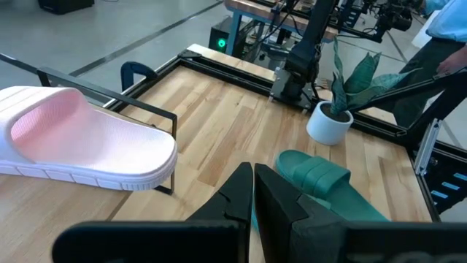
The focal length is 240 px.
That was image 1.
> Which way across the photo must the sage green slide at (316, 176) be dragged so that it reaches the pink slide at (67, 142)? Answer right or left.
Left
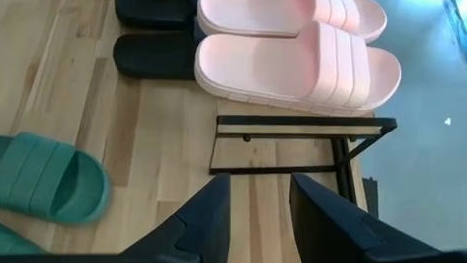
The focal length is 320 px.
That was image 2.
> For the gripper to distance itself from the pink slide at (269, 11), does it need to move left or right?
Left
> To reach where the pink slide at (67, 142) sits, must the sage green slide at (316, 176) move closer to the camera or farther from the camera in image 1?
Closer
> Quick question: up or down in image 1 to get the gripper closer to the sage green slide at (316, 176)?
Down
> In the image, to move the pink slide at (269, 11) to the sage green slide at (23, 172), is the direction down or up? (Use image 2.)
Down
